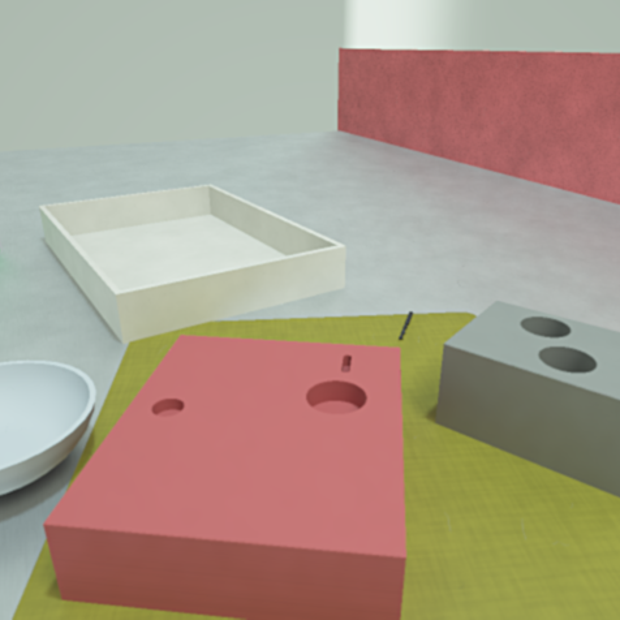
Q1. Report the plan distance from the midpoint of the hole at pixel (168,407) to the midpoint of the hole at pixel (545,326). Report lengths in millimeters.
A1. 227

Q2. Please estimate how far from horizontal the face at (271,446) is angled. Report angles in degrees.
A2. 0

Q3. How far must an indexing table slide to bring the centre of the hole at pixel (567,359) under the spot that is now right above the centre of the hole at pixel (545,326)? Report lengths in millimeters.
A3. 40

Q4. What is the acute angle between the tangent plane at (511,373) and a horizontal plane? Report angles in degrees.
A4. 89

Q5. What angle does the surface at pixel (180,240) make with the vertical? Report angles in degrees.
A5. 90

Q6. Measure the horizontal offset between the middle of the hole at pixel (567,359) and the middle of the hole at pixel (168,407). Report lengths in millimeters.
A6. 216

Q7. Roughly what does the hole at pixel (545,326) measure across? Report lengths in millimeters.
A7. 30

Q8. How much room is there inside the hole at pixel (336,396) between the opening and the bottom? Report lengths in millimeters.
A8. 14

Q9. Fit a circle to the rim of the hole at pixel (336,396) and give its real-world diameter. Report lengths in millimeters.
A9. 33

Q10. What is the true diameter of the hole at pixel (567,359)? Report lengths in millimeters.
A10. 30

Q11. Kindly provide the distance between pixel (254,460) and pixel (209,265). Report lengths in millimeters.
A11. 375

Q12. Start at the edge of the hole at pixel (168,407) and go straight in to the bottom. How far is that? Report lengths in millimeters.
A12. 7

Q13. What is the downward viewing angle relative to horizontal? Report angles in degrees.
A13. 25

